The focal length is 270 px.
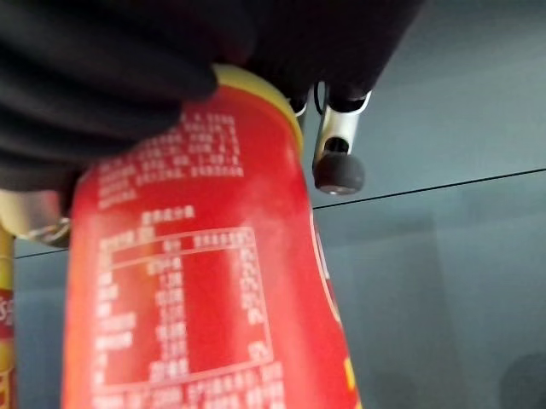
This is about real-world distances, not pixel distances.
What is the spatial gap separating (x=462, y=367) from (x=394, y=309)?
69 mm

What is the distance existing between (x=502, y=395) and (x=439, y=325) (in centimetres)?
7.1

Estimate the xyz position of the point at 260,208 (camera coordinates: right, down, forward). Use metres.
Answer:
(0.000, -0.002, 0.064)

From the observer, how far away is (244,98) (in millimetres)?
71

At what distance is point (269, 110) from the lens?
0.075 meters

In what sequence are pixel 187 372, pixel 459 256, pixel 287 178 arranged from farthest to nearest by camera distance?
1. pixel 459 256
2. pixel 287 178
3. pixel 187 372

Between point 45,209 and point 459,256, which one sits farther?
point 459,256

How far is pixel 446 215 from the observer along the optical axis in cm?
25.4

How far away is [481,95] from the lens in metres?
0.268

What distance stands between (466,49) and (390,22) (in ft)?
1.032

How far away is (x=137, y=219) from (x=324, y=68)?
6.5 cm

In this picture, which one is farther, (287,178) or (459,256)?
(459,256)

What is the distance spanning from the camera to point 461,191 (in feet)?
0.837

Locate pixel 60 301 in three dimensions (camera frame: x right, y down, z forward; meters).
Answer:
(-0.231, 0.097, 0.312)

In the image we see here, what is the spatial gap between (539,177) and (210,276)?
332 millimetres

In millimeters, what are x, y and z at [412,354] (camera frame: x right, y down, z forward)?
(135, 122, 239)

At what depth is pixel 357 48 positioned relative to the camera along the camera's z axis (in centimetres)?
6.9

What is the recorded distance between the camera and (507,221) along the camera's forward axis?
24.4 cm

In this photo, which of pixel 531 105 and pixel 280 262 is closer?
pixel 280 262

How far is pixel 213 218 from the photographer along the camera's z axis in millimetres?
59

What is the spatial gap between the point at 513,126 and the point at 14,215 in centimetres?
37.2

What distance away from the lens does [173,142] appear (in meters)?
0.063

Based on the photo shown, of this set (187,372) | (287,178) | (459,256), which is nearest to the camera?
(187,372)
